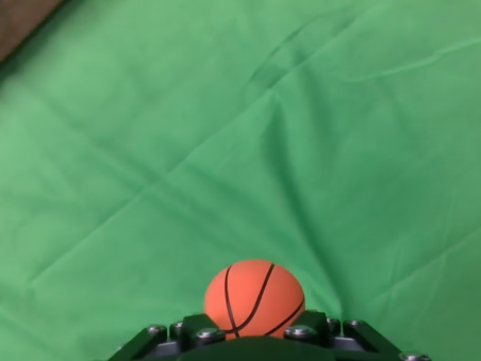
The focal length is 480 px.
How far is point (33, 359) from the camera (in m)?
0.405
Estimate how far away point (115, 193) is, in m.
0.387
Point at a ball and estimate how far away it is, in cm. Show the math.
Position in the image: (253, 294)
Edge pixels: (204, 301), (304, 297)
Span in the image = sqrt((304 - 204)**2 + (301 - 297)**2) = 100 px
True span ~ 3.4 cm
Depth = focal length * true span / span in the image = 480 * 3.4 / 100 = 16.3 cm
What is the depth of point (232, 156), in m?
0.373
